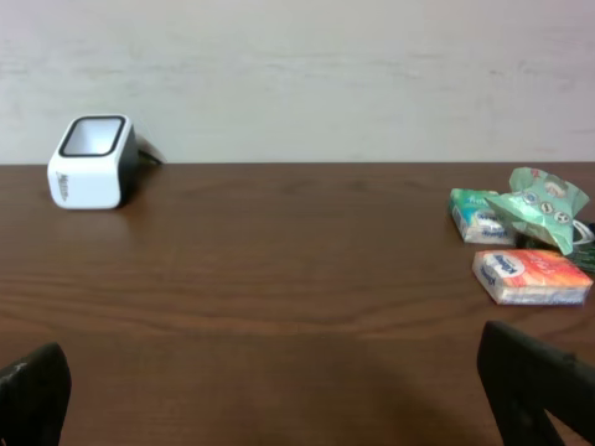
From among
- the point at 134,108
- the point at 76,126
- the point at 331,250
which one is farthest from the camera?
the point at 134,108

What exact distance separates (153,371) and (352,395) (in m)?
0.144

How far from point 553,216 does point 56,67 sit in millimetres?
625

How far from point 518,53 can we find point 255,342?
508mm

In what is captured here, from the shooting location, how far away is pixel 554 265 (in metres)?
0.362

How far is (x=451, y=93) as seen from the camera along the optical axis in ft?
1.874

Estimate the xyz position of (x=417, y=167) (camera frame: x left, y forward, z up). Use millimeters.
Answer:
(-175, 611, 82)

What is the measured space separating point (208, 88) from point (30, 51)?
25.1cm

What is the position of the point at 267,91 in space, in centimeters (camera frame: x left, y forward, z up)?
(4.3, 55.9, 18.5)

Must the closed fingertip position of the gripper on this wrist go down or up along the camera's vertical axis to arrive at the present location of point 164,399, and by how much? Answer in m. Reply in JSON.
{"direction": "down", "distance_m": 0.086}

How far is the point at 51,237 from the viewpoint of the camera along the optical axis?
1.411 ft

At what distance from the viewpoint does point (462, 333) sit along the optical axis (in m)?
0.330

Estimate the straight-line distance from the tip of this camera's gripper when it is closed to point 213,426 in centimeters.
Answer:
19.1

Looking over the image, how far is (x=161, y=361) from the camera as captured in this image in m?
0.294

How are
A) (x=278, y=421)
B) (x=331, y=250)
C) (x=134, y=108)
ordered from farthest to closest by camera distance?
(x=134, y=108) → (x=331, y=250) → (x=278, y=421)

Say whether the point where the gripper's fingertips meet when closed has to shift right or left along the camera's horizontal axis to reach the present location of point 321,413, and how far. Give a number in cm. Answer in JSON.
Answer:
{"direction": "right", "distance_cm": 2.4}

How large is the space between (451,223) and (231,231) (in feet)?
0.825

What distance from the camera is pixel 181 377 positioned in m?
0.283

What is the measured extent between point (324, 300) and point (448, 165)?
361 millimetres

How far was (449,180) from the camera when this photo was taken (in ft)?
1.882

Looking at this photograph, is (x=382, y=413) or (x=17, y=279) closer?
(x=382, y=413)

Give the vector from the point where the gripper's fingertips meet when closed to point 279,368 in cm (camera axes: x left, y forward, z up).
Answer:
(0.5, 19.9, -7.2)

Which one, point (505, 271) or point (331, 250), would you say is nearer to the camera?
point (505, 271)

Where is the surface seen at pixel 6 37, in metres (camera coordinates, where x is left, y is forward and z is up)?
(0.396, 0.509, 0.253)

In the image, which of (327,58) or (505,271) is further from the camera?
(327,58)

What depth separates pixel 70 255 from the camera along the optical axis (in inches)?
15.81

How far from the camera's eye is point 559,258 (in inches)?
14.61
